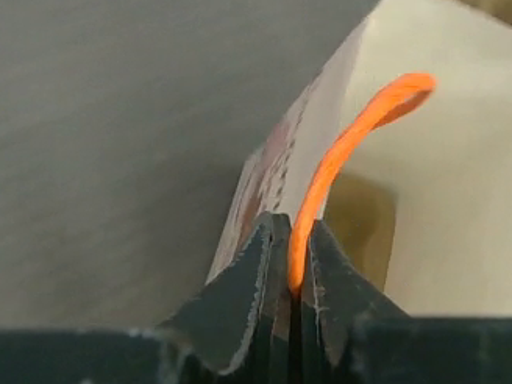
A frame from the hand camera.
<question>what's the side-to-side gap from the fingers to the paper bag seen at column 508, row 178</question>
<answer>Maybe 106 mm right.</answer>
